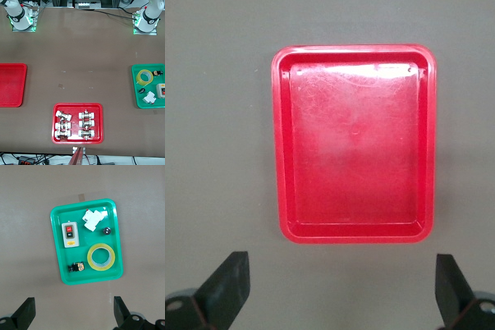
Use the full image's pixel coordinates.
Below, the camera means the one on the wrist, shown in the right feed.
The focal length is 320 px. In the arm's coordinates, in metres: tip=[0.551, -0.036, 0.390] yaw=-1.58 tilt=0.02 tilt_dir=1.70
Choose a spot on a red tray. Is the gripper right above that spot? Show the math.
Red tray: pixel (354, 145)
Where the gripper would land: (362, 152)
Offset right in the picture: about -0.013 m
Offset up in the picture: about 0.014 m
Picture right, in the arm's axes = (cos(yaw), sin(yaw)) = (cos(-1.58), sin(-1.58)) = (-0.009, -1.000)
Picture up, in the arm's axes = (-sin(yaw), cos(yaw)) = (1.000, -0.009)
Move = offset right * picture right + offset up * picture up = -0.013 * (-0.009, -1.000) + 0.014 * (1.000, -0.009) = (0.014, 0.013) m
Goal = tip + move = (0.551, -0.036) + (0.014, 0.013) = (0.565, -0.023) m
Length of the move = sqrt(0.014^2 + 0.013^2) = 0.019 m
Lined up (within 0.02 m)? 0.019 < 0.02, so yes
